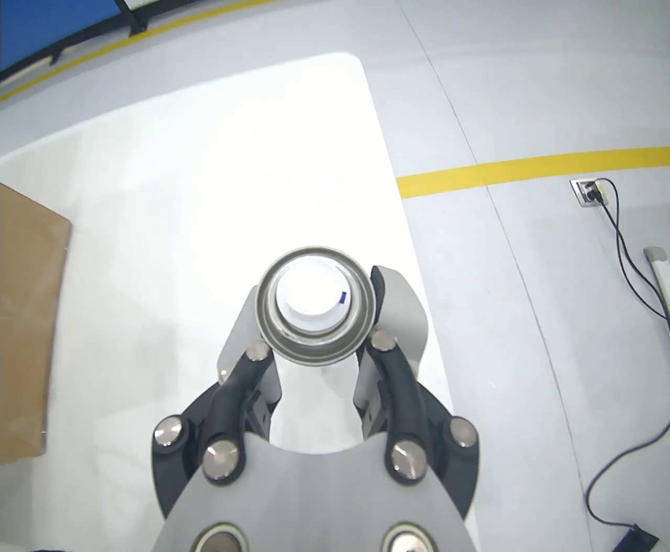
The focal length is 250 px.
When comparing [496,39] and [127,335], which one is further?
[496,39]

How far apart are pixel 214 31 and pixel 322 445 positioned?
2173 mm

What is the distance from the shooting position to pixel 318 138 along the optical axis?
25.8 centimetres

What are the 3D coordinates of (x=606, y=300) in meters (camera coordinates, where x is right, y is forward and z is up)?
(0.875, 0.747, -0.074)

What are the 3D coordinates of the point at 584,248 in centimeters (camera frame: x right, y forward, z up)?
(85.5, 80.5, 9.7)

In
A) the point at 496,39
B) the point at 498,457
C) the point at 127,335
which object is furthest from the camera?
the point at 496,39

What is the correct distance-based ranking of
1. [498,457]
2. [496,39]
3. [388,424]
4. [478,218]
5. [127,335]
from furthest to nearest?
[496,39] > [478,218] > [498,457] > [127,335] > [388,424]

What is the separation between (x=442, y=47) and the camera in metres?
1.158

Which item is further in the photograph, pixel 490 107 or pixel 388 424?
pixel 490 107

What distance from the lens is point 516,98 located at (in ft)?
3.344

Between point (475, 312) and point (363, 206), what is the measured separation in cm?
71.2

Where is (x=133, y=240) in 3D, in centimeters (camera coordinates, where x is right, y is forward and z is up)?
(-20.0, 24.7, 3.7)

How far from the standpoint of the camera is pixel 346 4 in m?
1.344

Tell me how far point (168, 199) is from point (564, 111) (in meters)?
1.501

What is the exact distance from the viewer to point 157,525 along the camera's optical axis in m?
0.173

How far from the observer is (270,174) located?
251 mm

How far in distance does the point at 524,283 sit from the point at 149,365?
0.967 m

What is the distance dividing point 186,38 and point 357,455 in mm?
2245

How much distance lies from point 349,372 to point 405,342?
115 millimetres

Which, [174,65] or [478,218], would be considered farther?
[174,65]

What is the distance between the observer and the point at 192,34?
143.5 centimetres

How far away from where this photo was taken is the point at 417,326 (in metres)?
0.092

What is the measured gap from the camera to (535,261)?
2.651 feet
